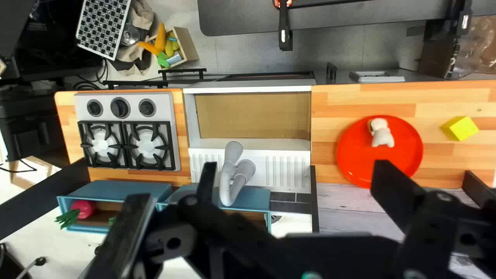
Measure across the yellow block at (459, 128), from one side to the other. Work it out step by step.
Physical size ≈ 5.2 cm
Opposite edges: (453, 117), (466, 139)
Size in pixels = √((466 - 453)² + (139 - 117)²) = 26 px
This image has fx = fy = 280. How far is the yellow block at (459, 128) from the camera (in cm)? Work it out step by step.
Distance from the camera = focal length · physical size / size in pixels = 280 · 5.2 / 26 = 56.0 cm
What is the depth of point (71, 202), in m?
0.784
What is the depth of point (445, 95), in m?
0.606
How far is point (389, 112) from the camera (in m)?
0.638
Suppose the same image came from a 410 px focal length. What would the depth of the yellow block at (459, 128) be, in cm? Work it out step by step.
Distance from the camera = focal length · physical size / size in pixels = 410 · 5.2 / 26 = 82.0 cm
